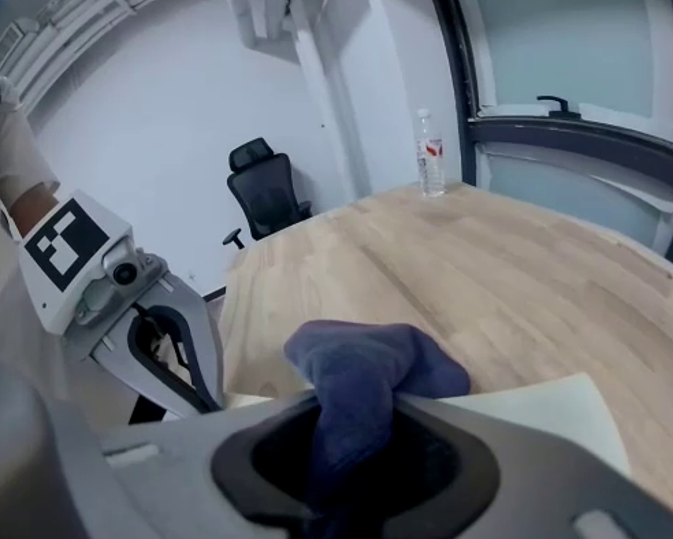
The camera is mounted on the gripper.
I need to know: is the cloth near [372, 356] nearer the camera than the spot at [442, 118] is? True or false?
true
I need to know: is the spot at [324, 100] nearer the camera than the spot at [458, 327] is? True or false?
false
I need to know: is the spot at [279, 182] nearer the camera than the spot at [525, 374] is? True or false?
false
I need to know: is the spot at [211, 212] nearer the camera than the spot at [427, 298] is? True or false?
false
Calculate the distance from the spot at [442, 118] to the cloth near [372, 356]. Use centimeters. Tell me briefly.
108.7 cm
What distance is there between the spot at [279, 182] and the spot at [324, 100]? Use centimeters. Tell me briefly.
About 67.6 cm apart.
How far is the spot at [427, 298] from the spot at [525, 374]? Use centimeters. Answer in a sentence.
The distance is about 13.7 cm.
